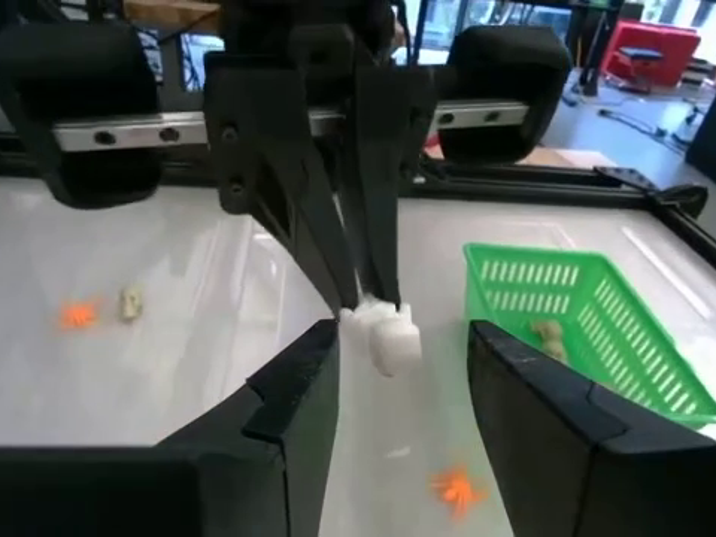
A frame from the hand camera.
Prompt: How much greater is the camera distance to the point at column 655, row 167 than to the point at column 436, row 166? Give it in inches.
Response: The camera's distance to the point at column 655, row 167 is greater than its distance to the point at column 436, row 166 by 90.6 inches.

Prompt: I'm wondering how far the point at column 569, row 234 is from the point at column 149, row 407. Give it in inches.
Response: The distance of the point at column 149, row 407 from the point at column 569, row 234 is about 16.4 inches.

Prompt: Which is the closer of the two, the point at column 367, row 127 or the point at column 536, row 27?
Response: Of the point at column 367, row 127 and the point at column 536, row 27, the camera is closer to the point at column 367, row 127.

